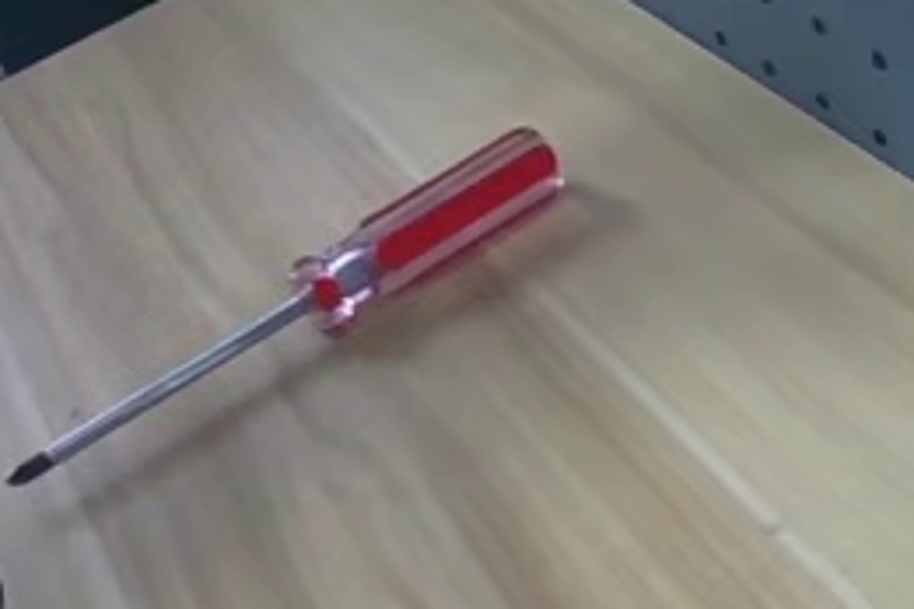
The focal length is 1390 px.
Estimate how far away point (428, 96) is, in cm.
46.7
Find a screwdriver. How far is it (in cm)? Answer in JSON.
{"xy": [418, 229], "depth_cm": 39.3}
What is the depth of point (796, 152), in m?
0.39
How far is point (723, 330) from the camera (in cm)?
35.5
